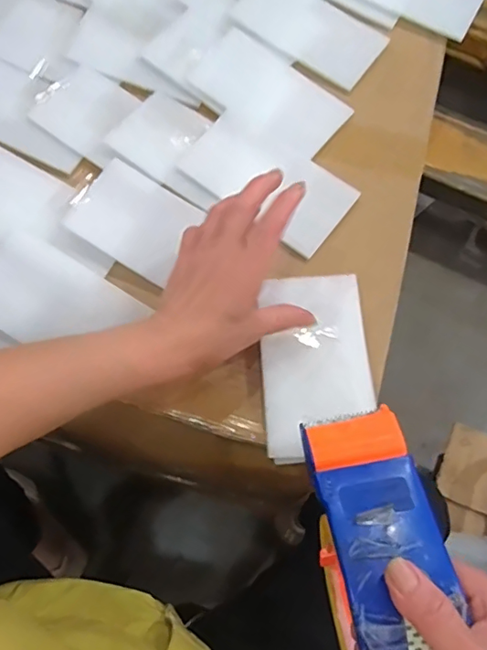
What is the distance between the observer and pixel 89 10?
0.54 meters

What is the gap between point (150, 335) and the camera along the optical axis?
0.33m

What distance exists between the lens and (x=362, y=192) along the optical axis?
1.551ft

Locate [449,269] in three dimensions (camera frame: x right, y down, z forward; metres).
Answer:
(0.424, -0.113, 1.106)

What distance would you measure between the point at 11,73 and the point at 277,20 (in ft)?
0.86

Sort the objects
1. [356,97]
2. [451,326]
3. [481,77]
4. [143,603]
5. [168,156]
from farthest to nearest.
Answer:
[481,77] > [451,326] > [356,97] > [168,156] > [143,603]

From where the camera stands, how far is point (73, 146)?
48.3 cm

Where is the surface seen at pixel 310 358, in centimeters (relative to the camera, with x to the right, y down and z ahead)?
(5.0, 2.6, 39.3)

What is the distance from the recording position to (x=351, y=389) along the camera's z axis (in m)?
0.39

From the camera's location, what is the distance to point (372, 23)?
1.845ft

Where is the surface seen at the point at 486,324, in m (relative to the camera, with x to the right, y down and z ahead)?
(0.483, 0.001, 1.060)

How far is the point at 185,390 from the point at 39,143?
10.92 inches

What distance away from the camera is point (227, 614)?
0.49 meters

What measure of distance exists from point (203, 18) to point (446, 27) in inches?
9.85

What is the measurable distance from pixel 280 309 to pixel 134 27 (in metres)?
0.35

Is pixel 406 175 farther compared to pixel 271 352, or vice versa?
pixel 406 175

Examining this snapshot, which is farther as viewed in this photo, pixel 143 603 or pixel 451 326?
pixel 451 326

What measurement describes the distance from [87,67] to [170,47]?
3.29 inches

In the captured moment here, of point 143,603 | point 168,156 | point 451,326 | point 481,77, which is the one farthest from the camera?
point 481,77

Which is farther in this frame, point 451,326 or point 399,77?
point 451,326

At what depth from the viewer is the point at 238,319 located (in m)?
0.35

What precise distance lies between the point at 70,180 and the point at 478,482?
2.350 feet

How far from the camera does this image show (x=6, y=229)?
427 mm
